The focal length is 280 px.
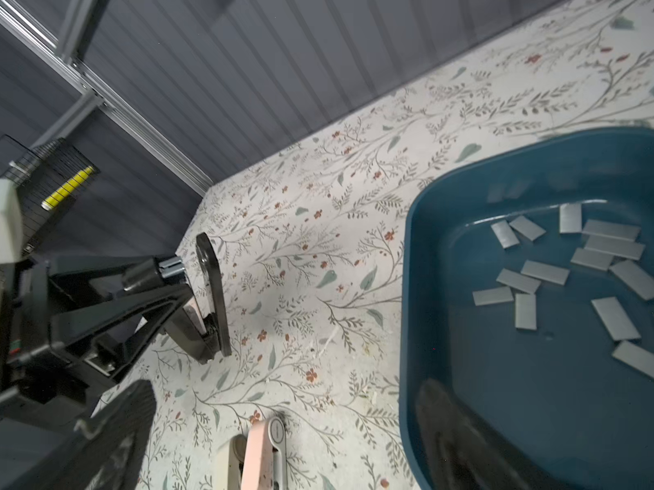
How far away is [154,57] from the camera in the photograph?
0.575 m

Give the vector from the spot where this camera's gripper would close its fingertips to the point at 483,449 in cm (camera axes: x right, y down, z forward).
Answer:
(5.3, -0.1, -1.9)

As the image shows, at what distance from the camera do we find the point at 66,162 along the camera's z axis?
0.563 m

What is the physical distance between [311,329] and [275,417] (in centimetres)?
9.8

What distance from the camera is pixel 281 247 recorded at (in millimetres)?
472

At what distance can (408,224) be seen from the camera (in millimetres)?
267

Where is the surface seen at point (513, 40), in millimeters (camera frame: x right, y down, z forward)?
(254, -266, 418)

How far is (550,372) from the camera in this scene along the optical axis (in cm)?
21.8

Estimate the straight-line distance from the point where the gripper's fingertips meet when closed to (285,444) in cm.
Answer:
24.5

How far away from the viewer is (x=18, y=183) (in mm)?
487

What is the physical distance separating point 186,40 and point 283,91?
0.738ft

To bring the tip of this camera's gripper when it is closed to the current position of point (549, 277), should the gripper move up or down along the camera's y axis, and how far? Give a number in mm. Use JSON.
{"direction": "up", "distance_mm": 25}

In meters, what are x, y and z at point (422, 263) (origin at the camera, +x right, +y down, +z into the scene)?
(0.083, 0.016, 0.265)

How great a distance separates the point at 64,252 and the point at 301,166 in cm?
58.3

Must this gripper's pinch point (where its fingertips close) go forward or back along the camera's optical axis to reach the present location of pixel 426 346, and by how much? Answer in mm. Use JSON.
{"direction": "forward", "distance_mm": 141}

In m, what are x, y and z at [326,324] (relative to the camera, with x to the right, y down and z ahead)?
(-0.004, 0.091, 0.340)

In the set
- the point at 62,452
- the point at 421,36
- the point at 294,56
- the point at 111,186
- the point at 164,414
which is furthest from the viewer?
the point at 111,186

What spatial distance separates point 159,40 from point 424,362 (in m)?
0.737

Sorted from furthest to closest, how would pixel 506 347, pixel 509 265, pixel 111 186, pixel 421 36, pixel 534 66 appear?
1. pixel 111 186
2. pixel 421 36
3. pixel 534 66
4. pixel 509 265
5. pixel 506 347

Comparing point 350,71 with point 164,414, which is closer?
point 164,414

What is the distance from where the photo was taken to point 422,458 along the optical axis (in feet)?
0.588

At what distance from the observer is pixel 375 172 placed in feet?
1.432

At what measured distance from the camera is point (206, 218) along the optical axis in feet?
2.413

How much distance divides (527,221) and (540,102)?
16.0cm

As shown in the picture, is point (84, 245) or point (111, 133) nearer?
point (84, 245)

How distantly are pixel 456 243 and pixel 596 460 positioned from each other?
0.542 ft

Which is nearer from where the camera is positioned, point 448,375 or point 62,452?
point 62,452
